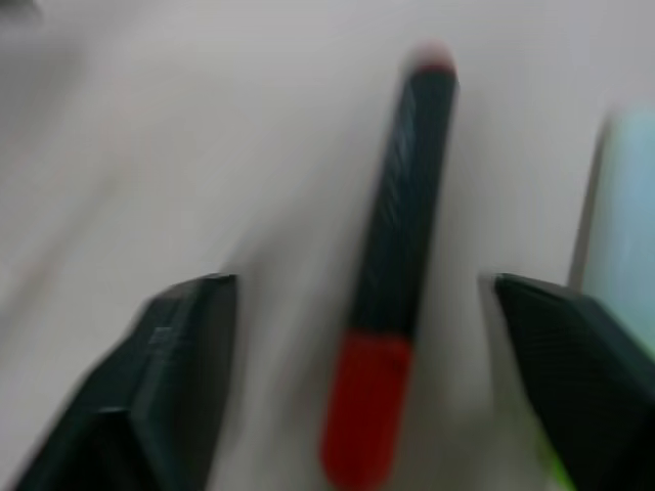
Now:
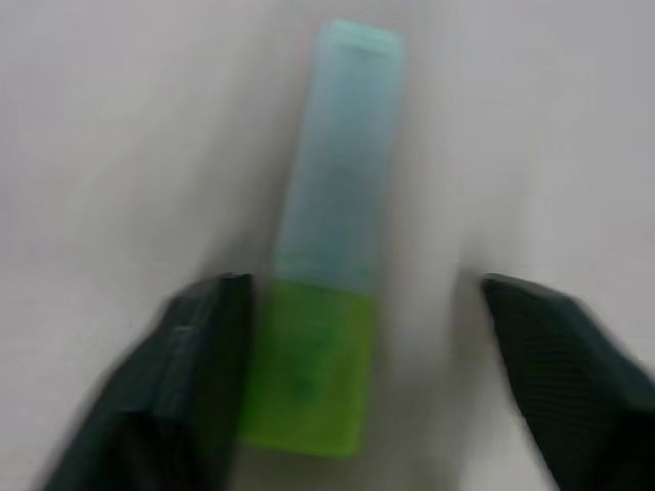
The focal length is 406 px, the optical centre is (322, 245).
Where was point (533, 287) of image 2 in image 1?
on the gripper
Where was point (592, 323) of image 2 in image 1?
on the gripper
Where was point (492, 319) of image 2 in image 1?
on the gripper
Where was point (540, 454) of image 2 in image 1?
on the gripper
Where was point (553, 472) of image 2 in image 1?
on the gripper
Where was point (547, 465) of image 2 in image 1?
on the gripper
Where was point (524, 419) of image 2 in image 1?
on the gripper
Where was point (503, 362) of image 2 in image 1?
on the gripper
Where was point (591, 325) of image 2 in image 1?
on the gripper
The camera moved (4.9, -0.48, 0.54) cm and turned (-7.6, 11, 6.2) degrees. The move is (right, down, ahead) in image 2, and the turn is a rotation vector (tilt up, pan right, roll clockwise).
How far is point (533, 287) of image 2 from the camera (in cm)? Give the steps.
Same point in image 1: it moves with the camera, so can't triangulate
Depth by eye ≈ 8.5 cm
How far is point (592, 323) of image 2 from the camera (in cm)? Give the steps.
Same point in image 1: it moves with the camera, so can't triangulate
Depth by eye ≈ 7.1 cm
